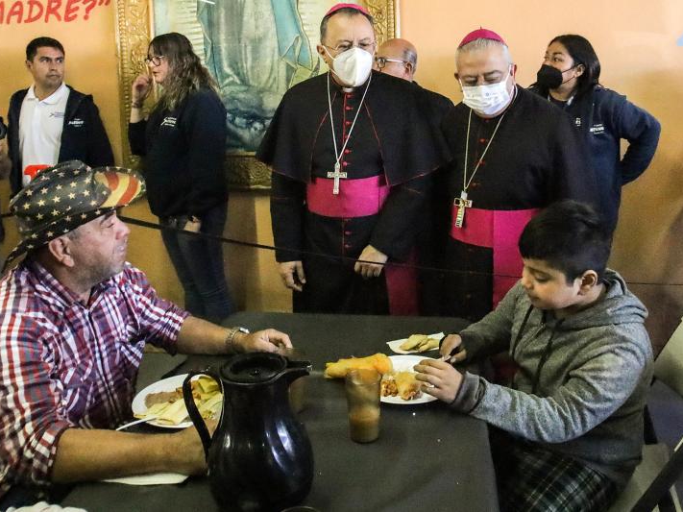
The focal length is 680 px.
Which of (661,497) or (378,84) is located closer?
(661,497)

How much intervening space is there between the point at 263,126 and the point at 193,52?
1.62ft

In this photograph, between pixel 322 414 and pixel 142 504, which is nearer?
pixel 142 504

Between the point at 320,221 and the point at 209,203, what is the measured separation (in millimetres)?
789

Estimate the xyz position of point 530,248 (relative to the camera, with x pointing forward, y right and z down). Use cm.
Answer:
(147, 41, -2)

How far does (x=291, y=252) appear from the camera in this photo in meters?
2.49

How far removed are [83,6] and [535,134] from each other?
8.35 ft

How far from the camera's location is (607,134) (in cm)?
274

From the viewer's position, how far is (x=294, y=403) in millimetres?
1292

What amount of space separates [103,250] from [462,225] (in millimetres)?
1296

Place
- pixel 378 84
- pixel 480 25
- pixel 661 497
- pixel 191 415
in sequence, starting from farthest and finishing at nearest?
pixel 480 25 > pixel 378 84 > pixel 661 497 > pixel 191 415

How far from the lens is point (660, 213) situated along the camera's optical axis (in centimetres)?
313

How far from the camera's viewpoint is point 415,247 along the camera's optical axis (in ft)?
8.24

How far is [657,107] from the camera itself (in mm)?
3035

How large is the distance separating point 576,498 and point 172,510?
2.78ft

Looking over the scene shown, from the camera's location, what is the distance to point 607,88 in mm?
2859

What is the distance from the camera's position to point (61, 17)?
356 cm

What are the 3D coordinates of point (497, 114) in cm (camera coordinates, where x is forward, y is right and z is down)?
(223, 51, -46)

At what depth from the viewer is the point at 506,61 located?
214 centimetres

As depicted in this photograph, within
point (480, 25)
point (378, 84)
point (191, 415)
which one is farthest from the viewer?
point (480, 25)

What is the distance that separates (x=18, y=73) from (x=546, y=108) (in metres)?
2.88

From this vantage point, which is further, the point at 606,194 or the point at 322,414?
the point at 606,194

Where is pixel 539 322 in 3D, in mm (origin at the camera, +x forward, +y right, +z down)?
(1606, 465, 156)
